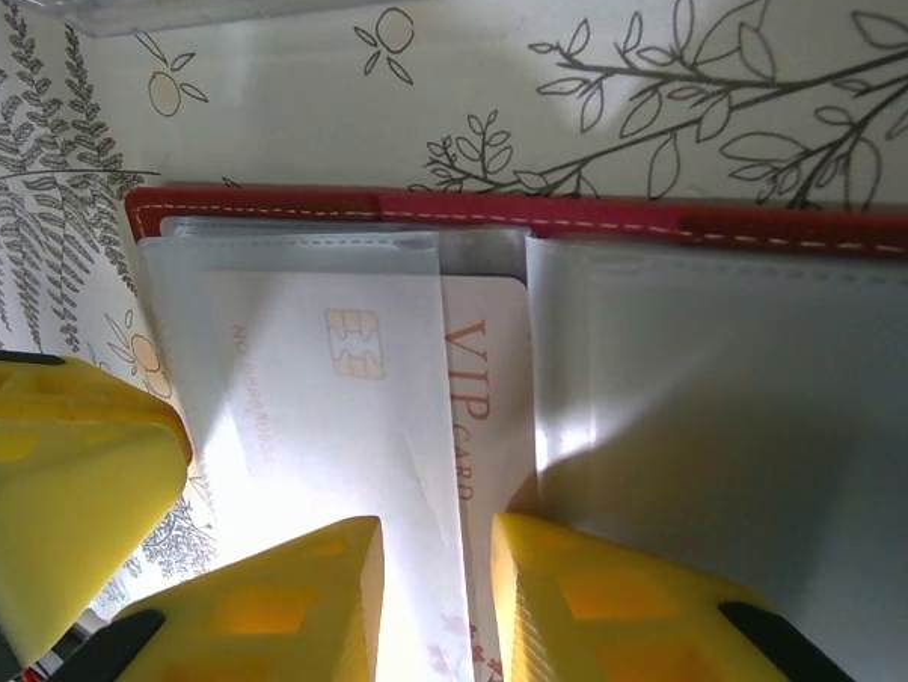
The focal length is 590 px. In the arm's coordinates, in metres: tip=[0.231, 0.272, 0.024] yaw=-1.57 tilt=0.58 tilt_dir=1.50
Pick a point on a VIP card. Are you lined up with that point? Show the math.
VIP card: pixel (486, 396)
Spot straight below the gripper: (466, 511)
Gap right in the picture: about 0.004 m
Gap up in the picture: about 0.023 m
Picture right, in the arm's axes = (cos(yaw), sin(yaw)) = (cos(-1.57), sin(-1.57)) = (0.001, -1.000)
Picture up, in the arm's axes = (-sin(yaw), cos(yaw)) = (1.000, 0.001)
Move = gap right * picture right + gap up * picture up = 0.004 * (0.001, -1.000) + 0.023 * (1.000, 0.001) = (0.023, -0.004) m
Target = tip + move = (0.231, 0.272) + (0.023, -0.004) = (0.254, 0.268) m
Distance to move = sqrt(0.023^2 + (-0.004)^2) = 0.023 m
Lined up (within 0.02 m)? 0.023 >= 0.02, so no
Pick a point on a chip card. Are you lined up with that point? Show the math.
Chip card: pixel (323, 382)
Spot straight below the gripper: (466, 511)
Gap right in the picture: about -0.028 m
Gap up in the picture: about 0.018 m
Picture right, in the arm's axes = (cos(yaw), sin(yaw)) = (cos(-1.57), sin(-1.57)) = (0.001, -1.000)
Picture up, in the arm's axes = (-sin(yaw), cos(yaw)) = (1.000, 0.001)
Move = gap right * picture right + gap up * picture up = -0.028 * (0.001, -1.000) + 0.018 * (1.000, 0.001) = (0.018, 0.028) m
Target = tip + move = (0.231, 0.272) + (0.018, 0.028) = (0.249, 0.300) m
Distance to move = sqrt(0.018^2 + 0.028^2) = 0.033 m
Lined up (within 0.02 m)? 0.033 >= 0.02, so no
